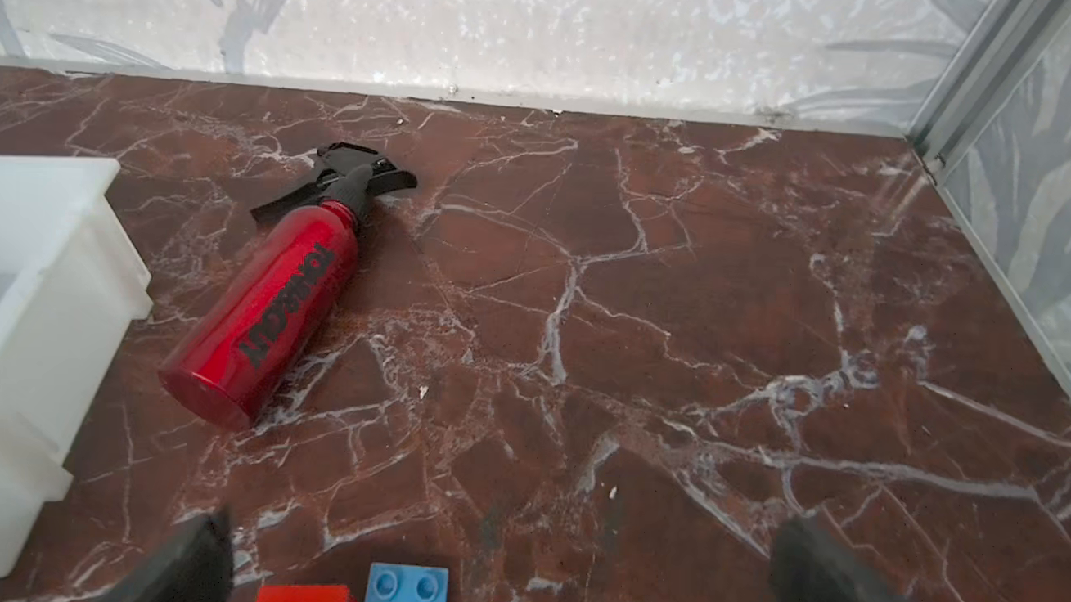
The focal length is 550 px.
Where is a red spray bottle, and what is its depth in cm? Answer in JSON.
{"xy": [227, 362], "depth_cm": 24.2}
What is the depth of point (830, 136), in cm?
43.4
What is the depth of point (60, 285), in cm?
23.9
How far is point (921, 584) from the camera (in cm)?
23.5
